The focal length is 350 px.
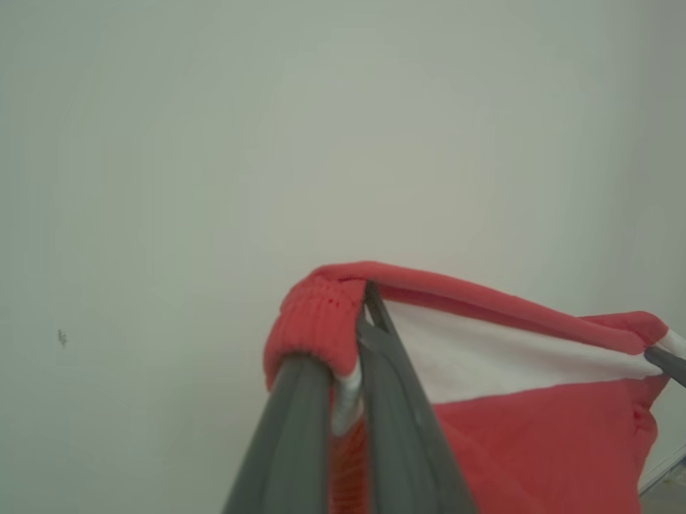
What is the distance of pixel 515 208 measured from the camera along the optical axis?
1.073ft

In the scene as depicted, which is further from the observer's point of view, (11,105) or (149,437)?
(149,437)

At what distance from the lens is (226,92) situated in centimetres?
19.0

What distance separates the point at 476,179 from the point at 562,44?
0.176 meters

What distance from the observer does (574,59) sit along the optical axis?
0.345m

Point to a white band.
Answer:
(501, 353)

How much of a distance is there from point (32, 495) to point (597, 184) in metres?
0.552

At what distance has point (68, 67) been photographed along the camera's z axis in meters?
0.152

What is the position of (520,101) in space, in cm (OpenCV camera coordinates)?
(16.0, -14.0, 31.4)

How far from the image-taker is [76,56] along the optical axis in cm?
15.3

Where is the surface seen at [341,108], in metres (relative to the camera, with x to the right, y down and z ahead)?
(-0.001, -0.098, 0.227)

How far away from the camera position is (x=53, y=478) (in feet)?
0.585

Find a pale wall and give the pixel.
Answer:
[86,143]

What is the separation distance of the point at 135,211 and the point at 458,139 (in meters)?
0.238

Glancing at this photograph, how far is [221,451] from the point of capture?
223 millimetres

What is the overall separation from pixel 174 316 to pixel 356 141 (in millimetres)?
160

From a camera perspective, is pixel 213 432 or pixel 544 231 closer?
pixel 213 432

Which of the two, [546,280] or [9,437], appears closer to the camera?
[9,437]

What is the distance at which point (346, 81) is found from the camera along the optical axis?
226mm
